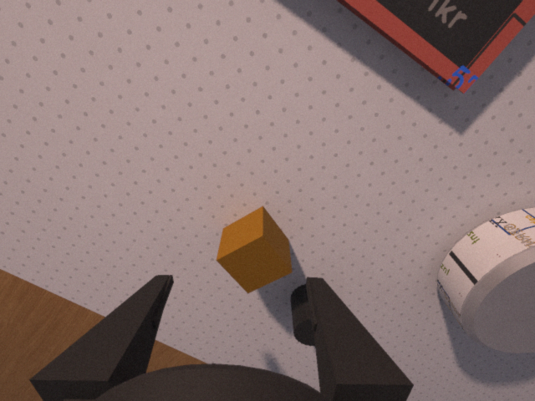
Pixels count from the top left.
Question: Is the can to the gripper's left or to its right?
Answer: right

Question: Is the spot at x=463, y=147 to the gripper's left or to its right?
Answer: right

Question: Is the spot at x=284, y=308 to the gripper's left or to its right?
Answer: right

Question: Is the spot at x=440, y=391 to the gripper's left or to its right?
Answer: right

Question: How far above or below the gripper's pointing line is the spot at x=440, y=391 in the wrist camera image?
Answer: down: 7 in

